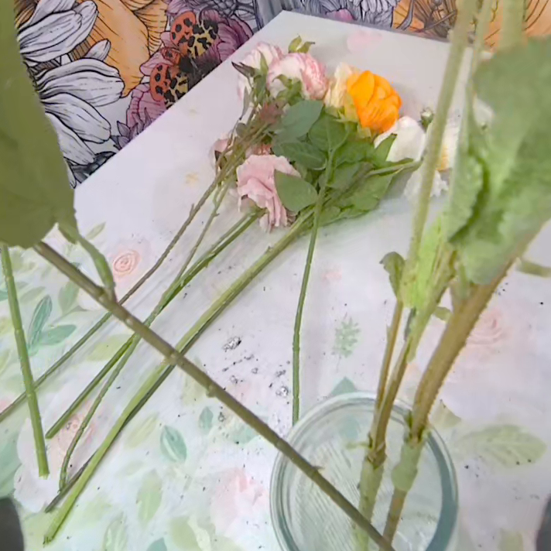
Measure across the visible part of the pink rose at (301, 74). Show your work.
Real span ~ 7.0 cm
Endpoints: (270, 70), (326, 78)
Span in pixels = sqrt((326 - 270)**2 + (78 - 70)**2) = 57 px
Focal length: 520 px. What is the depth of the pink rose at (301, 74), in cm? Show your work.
Distance from the camera = focal length * real span / span in pixels = 520 * 7.0 / 57 = 63.9 cm
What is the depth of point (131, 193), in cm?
67.1
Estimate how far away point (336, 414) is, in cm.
20.7
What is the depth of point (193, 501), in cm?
40.4
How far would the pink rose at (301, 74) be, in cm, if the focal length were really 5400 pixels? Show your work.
Distance from the camera = focal length * real span / span in pixels = 5400 * 7.0 / 57 = 663.2 cm
